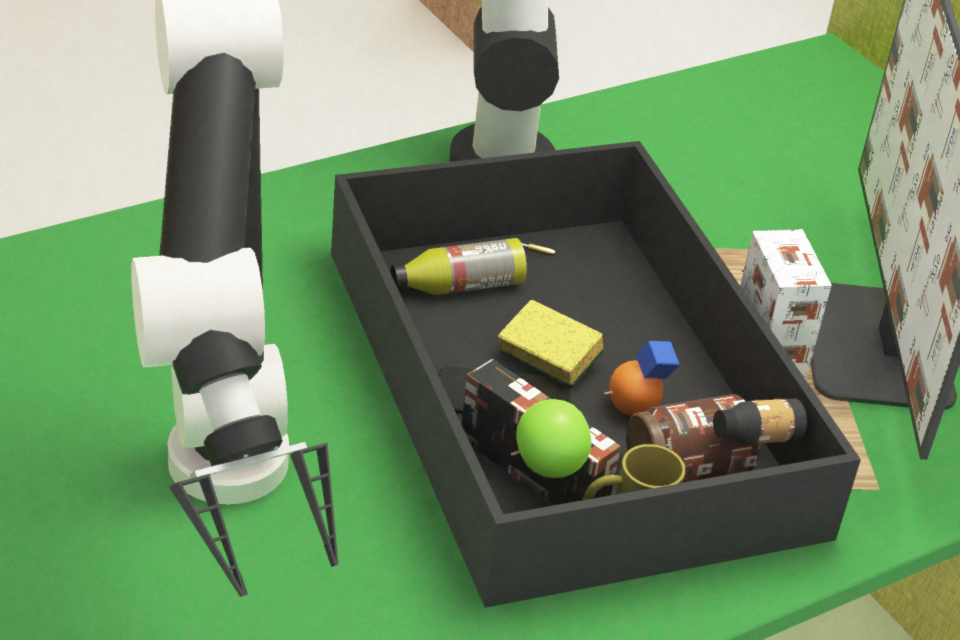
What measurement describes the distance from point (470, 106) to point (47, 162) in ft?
3.20

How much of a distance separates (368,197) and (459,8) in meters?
2.27

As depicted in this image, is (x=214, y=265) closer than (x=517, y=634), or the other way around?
(x=214, y=265)

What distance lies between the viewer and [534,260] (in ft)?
7.46

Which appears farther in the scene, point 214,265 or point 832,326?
point 832,326

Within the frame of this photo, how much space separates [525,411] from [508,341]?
0.20 m

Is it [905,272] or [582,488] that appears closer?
[582,488]

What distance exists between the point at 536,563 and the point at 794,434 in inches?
12.81

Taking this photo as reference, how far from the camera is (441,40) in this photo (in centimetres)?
442.0

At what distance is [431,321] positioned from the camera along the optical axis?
2.16 metres

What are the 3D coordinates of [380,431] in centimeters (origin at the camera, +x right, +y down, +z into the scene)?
(-11.1, 12.4, 200.7)

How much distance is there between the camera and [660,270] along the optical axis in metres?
2.26

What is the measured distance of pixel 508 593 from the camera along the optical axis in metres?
1.82

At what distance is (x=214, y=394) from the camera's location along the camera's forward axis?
159.3 centimetres

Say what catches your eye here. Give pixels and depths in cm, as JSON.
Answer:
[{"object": "bottle", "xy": [464, 268], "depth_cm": 217.2}, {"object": "sponge", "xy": [551, 343], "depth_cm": 208.2}]

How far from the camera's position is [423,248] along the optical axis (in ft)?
7.45

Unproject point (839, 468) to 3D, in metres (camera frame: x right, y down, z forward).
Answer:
(0.371, 0.153, 1.863)

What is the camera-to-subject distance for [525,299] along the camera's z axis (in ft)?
7.25
